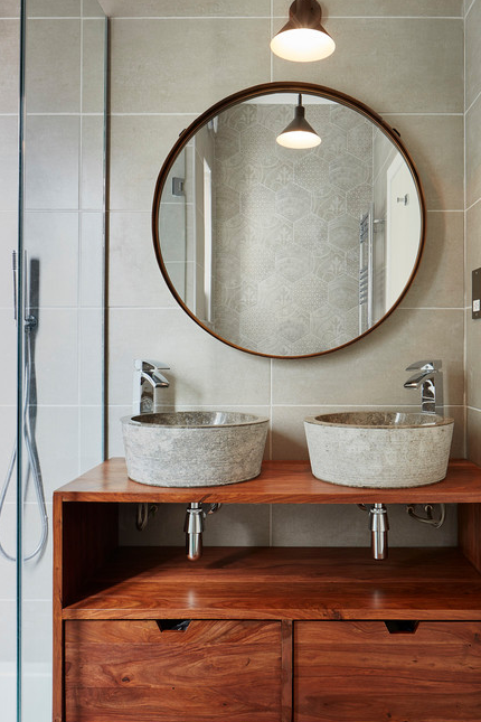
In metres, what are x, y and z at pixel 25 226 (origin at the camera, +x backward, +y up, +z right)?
(-1.26, 0.30, -0.47)

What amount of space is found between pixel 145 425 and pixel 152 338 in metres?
0.51

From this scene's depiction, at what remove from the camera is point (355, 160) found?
5.79 ft

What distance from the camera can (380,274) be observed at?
5.74 feet

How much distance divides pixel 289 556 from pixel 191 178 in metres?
1.20

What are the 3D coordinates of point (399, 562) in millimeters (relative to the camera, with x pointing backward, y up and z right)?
(-1638, -582, 461)

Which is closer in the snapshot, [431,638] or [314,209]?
[431,638]

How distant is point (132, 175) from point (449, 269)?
1040mm

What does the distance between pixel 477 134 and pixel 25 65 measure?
1224 millimetres

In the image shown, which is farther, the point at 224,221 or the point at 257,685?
the point at 224,221

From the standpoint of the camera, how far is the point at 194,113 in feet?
5.89

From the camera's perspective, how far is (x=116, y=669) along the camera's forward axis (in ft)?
4.50

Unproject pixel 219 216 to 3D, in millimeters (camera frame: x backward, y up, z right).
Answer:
(-1791, 454, -65)

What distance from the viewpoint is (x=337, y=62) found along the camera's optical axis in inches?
69.9

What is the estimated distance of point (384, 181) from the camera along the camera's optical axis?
68.9 inches

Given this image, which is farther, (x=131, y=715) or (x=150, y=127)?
(x=150, y=127)

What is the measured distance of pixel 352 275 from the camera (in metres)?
1.77

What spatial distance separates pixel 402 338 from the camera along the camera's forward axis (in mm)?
1775

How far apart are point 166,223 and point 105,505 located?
883mm

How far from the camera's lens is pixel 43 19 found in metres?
1.34

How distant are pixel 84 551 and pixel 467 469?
3.51ft
